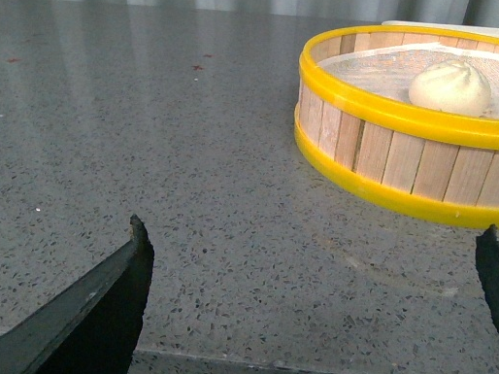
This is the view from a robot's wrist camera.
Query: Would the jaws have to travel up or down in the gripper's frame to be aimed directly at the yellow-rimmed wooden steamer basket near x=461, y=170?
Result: Down
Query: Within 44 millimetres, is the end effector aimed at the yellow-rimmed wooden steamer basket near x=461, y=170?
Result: No
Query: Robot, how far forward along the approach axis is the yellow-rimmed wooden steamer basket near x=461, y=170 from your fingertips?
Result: Approximately 10 centimetres
